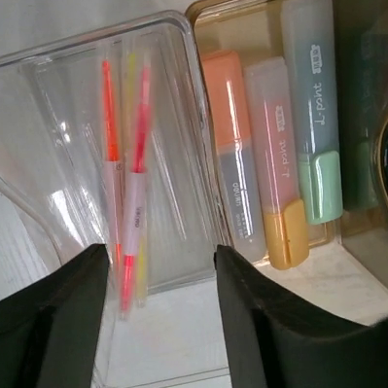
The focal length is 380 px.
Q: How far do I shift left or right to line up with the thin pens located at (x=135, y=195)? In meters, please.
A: Maybe 0.016 meters to the left.
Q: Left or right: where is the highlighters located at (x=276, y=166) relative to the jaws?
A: Looks like right.
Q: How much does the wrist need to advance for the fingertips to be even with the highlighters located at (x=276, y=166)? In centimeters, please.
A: The highlighters located at (x=276, y=166): 5.8 centimeters.
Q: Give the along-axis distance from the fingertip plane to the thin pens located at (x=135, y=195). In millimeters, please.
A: Close to 52 millimeters.
